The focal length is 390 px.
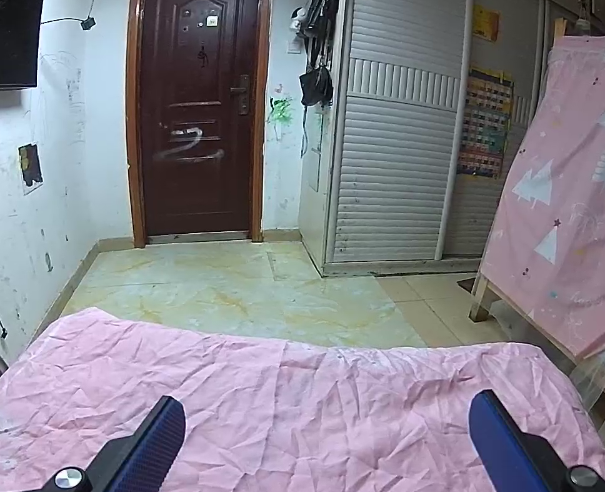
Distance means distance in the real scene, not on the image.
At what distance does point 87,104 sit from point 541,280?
271.4 cm

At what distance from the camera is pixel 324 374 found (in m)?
0.335

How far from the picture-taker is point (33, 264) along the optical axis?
1475 mm

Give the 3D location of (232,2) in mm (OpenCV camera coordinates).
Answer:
(-469, -1608, 2121)

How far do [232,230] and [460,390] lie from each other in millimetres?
2474

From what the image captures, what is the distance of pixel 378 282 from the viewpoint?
2207mm

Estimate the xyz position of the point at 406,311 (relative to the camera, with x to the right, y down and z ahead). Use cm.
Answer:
(53.8, 33.1, 191.6)

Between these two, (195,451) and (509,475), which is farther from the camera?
(195,451)

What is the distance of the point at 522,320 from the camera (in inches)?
61.14

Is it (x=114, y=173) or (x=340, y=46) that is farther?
(x=114, y=173)

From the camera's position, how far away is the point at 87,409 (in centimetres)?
27.0

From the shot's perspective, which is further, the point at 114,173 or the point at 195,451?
the point at 114,173

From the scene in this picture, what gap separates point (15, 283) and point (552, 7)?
11.293ft

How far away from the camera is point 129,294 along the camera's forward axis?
6.363 ft

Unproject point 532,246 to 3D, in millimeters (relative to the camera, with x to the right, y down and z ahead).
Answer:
(983, -23, 1444)

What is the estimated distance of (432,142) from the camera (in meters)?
2.045

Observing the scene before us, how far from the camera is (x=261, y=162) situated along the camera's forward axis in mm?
2512

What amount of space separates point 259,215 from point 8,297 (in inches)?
68.42

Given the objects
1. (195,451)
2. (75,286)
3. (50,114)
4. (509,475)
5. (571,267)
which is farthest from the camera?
(75,286)

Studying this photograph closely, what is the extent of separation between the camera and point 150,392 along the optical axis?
11.73 inches

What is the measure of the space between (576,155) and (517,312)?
78.3 centimetres

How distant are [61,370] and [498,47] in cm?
255.3

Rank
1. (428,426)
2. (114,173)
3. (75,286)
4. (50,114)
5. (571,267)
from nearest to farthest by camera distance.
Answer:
(428,426), (571,267), (50,114), (75,286), (114,173)
